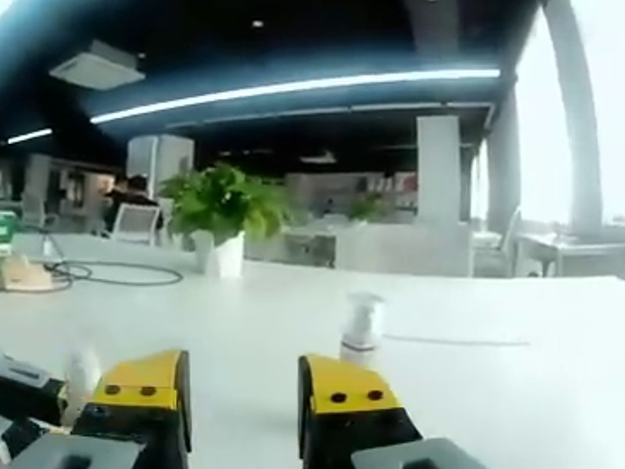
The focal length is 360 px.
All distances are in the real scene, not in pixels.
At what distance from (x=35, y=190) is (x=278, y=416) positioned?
18.849 feet

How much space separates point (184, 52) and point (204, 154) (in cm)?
197.3

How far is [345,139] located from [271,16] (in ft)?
8.907

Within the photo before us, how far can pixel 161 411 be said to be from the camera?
0.068m

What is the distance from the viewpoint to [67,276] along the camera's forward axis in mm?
748

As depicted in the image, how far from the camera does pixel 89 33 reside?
2.707 m

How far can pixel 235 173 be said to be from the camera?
94.5 cm

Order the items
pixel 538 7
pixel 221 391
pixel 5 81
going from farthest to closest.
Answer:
1. pixel 5 81
2. pixel 538 7
3. pixel 221 391

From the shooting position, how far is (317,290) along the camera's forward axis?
950 mm

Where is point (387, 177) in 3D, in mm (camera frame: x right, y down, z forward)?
(1128, -823, 5290)

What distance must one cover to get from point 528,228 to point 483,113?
3.253 m

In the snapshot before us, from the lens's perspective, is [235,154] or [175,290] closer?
[175,290]

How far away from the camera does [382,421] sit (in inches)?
3.01

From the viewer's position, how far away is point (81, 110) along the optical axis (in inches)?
171.51

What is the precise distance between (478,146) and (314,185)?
9.058ft

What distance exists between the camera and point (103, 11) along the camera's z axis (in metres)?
2.407

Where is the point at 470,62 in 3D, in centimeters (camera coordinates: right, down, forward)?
(184.5, -183.3, 349.8)

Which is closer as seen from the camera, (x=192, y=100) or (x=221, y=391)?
(x=221, y=391)

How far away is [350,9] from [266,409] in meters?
3.185

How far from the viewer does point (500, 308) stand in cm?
71.8

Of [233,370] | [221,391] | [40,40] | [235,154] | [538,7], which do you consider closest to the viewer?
[221,391]

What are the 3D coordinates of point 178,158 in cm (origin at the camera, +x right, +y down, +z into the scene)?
(-194.7, -109.9, 499.8)

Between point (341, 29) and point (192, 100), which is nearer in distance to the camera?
point (341, 29)
